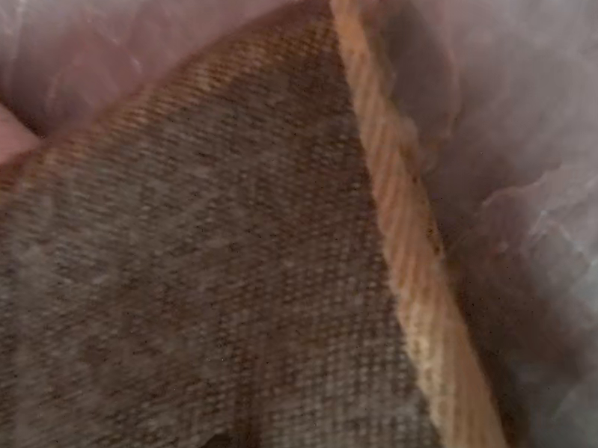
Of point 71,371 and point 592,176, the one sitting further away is point 71,371.
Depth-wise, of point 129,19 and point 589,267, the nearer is point 589,267.
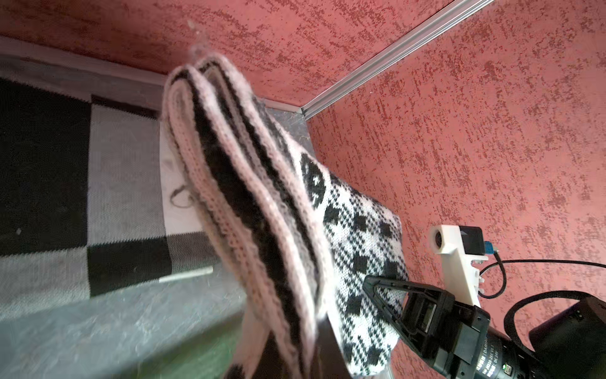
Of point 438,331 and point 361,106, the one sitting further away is point 361,106.
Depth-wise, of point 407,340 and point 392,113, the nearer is point 407,340.
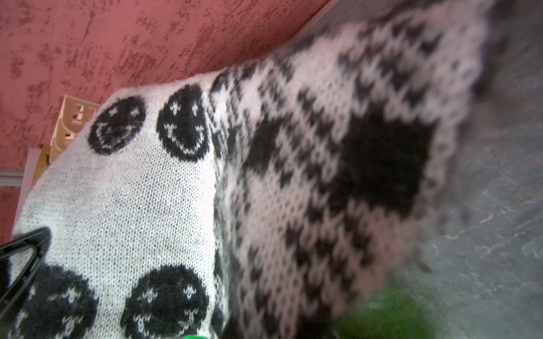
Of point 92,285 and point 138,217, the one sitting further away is point 138,217.
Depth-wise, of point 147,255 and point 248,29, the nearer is point 147,255.
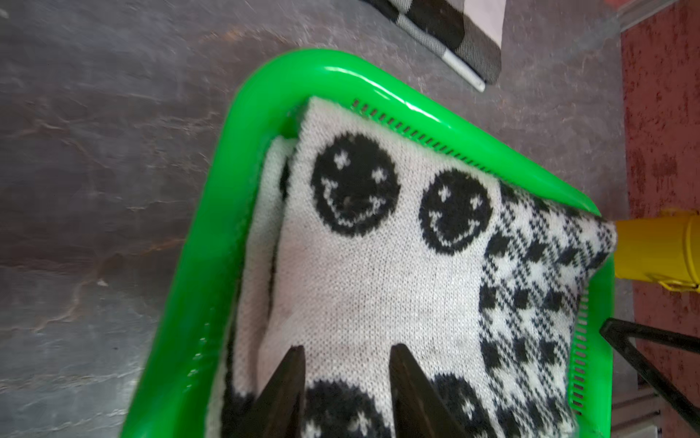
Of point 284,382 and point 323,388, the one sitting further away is point 323,388.
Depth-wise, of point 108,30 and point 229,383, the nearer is point 229,383.
